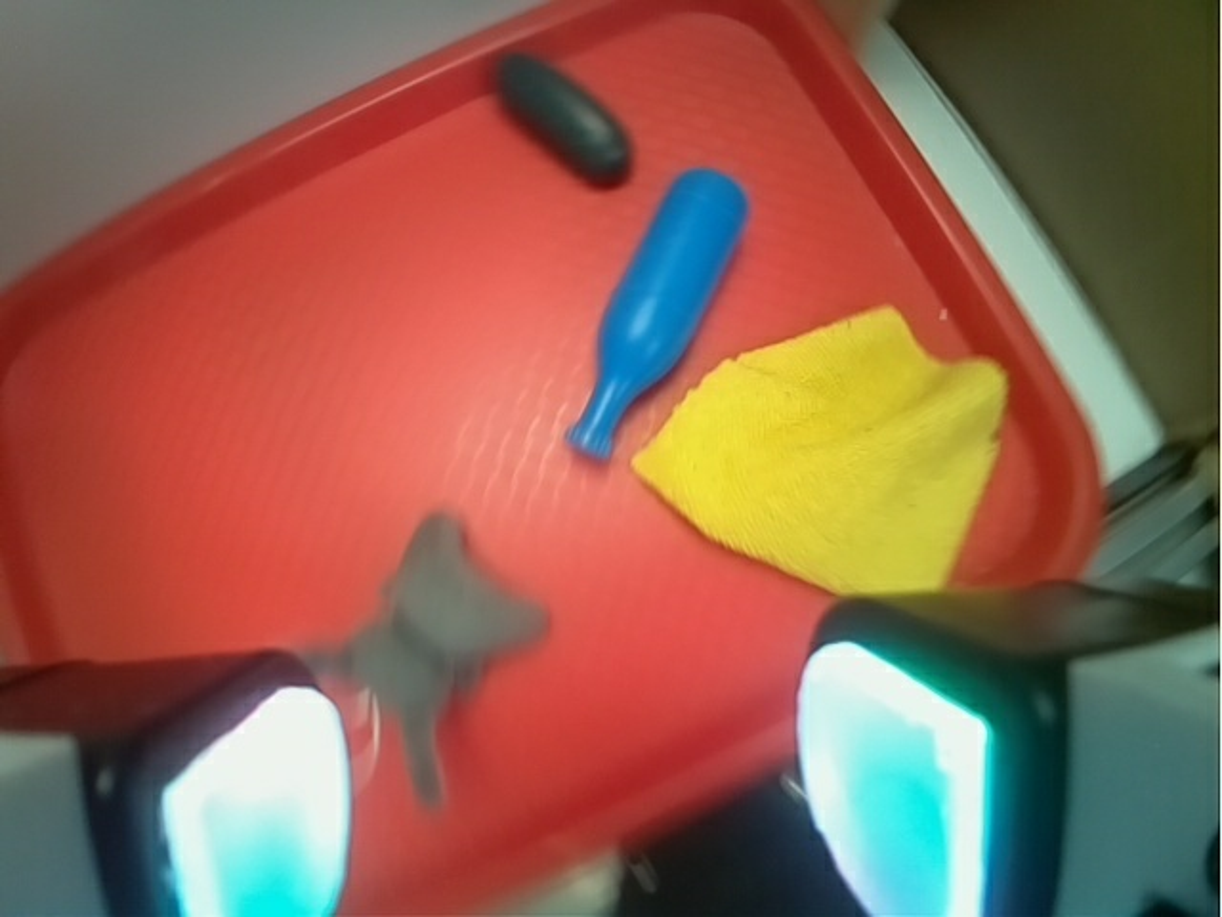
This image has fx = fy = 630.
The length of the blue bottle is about twelve centimetres.
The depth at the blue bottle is twenty-three centimetres.
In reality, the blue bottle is three centimetres wide.
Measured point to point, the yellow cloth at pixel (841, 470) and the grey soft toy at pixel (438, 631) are fifteen centimetres apart.
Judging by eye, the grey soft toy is twenty-one centimetres from the camera.
